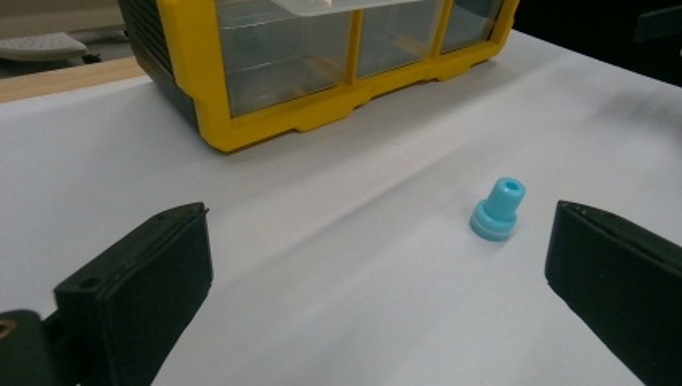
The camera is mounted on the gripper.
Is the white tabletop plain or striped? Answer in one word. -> Plain
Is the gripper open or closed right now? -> The gripper is open.
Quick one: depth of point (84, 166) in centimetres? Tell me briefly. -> The depth of point (84, 166) is 23.7 cm.
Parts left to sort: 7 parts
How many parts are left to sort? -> There are 7 parts left to sort.
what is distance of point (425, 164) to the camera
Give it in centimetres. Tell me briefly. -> Relative to the camera, point (425, 164) sits at a depth of 27.6 cm.
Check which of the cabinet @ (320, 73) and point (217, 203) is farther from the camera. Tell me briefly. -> Of the cabinet @ (320, 73) and point (217, 203), the one farther from the camera is the cabinet @ (320, 73).
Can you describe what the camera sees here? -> A small light blue plastic piece stands on a white surface between two dark gripper fingers. Behind it is a yellow-framed organizer with clear drawers, one of which appears to be pulled out.
